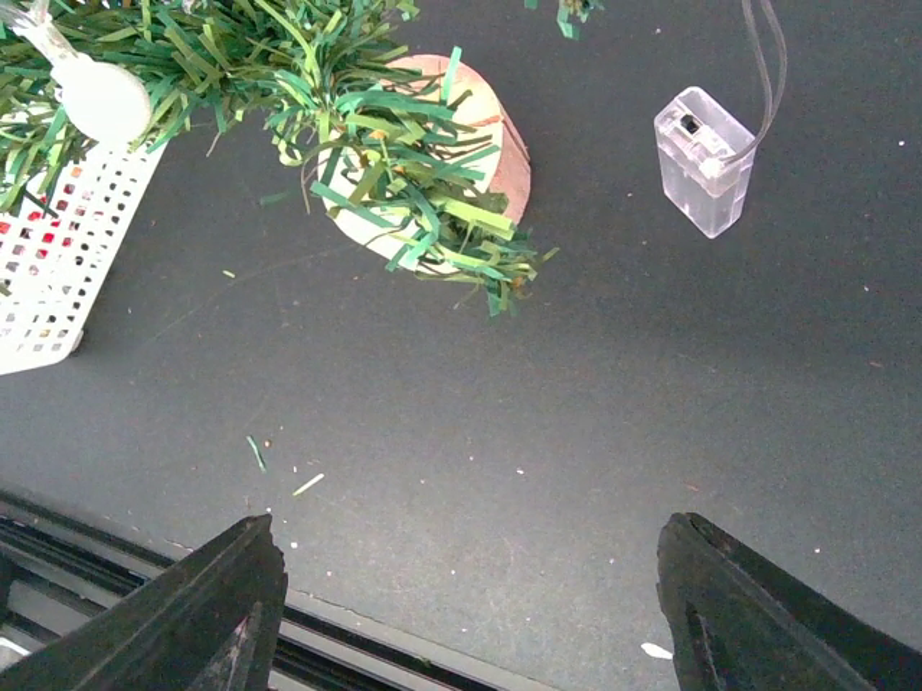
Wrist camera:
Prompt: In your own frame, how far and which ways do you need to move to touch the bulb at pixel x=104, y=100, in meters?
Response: 0.073 m to the left, 0.068 m up, 0.047 m forward

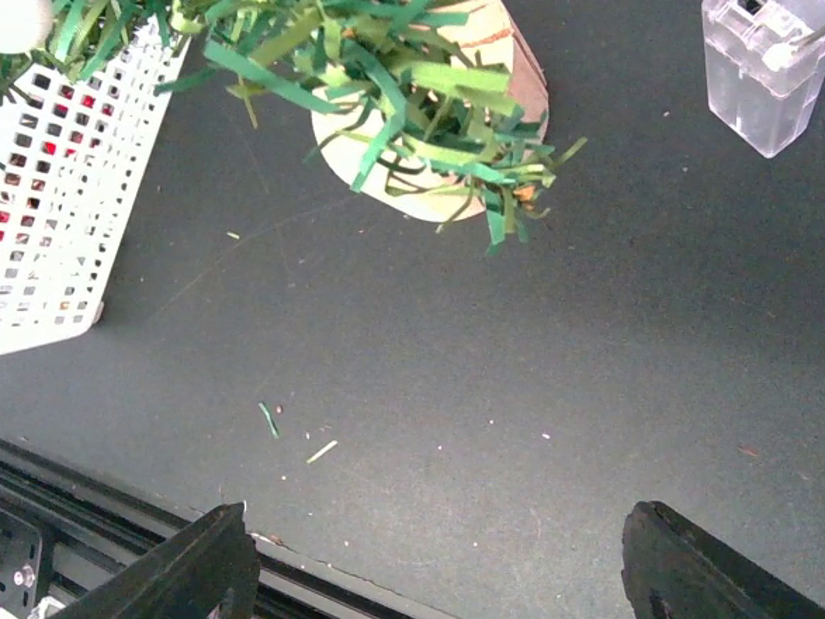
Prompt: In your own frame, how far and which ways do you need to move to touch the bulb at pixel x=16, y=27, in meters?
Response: 0.069 m to the left, 0.078 m up, 0.028 m forward

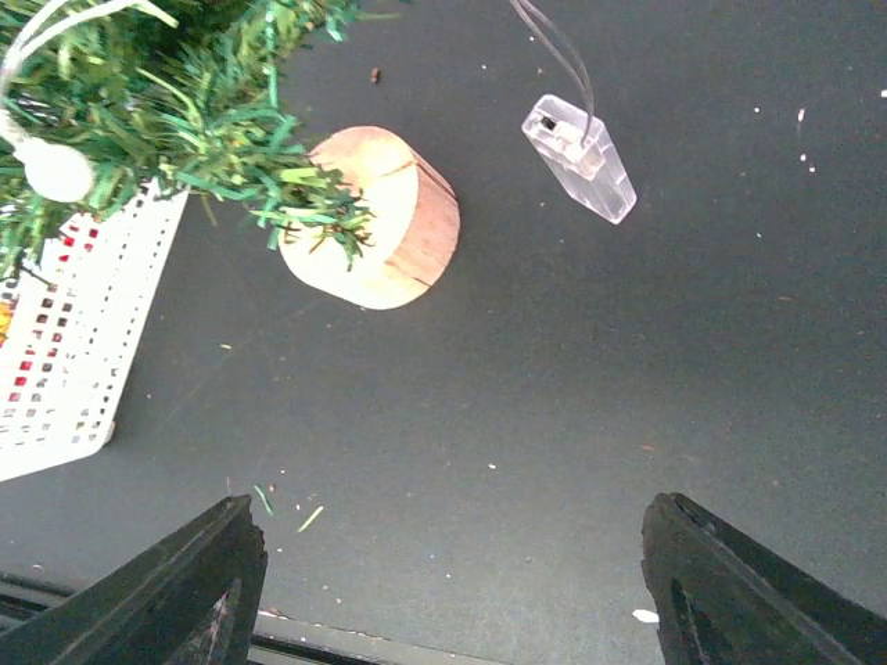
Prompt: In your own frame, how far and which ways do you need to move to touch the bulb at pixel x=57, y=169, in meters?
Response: 0.108 m to the left, 0.048 m up, 0.077 m forward

